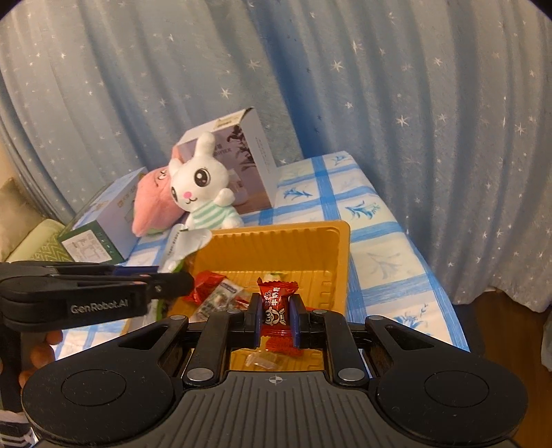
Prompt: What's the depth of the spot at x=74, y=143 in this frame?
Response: 81 cm

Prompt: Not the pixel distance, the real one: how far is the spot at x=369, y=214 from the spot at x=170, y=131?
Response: 62 cm

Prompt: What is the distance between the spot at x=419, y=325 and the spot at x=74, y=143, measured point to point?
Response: 128 cm

